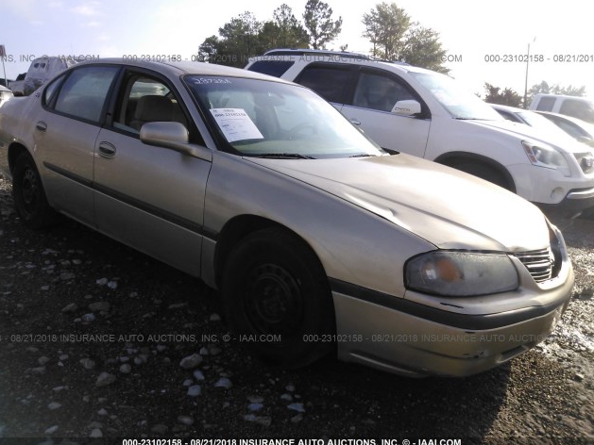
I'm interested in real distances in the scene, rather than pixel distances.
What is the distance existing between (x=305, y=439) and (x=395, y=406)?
52cm

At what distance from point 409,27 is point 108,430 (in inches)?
1855

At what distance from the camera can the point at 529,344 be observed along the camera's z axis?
241cm

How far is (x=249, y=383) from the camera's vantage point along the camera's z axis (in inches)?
102

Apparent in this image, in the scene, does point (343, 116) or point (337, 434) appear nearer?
point (337, 434)

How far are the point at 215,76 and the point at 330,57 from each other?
3495 mm

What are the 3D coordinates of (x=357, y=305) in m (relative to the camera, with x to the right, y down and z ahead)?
(0.27, 0.37, 2.30)

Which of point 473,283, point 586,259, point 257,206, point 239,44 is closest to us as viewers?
point 473,283

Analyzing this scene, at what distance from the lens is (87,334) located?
2.93 metres

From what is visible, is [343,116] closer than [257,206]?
No

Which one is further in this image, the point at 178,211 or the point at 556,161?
the point at 556,161

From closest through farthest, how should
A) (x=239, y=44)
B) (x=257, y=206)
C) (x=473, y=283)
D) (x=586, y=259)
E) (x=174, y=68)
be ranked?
1. (x=473, y=283)
2. (x=257, y=206)
3. (x=174, y=68)
4. (x=586, y=259)
5. (x=239, y=44)

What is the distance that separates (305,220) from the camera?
2.45 metres

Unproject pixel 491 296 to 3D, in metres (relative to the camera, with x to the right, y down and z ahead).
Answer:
(0.84, 0.32, 2.23)

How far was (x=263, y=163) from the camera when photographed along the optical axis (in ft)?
9.28

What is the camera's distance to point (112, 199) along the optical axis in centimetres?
350

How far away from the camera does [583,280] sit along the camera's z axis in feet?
15.0

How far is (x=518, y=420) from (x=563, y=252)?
38.8 inches

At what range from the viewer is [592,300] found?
13.5 feet

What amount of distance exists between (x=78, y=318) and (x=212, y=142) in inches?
52.3

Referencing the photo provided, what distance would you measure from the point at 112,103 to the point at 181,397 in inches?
88.0

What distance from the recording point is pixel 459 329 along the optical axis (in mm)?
2135

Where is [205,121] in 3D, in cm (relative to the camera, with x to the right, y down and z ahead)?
(-55, -61, 309)
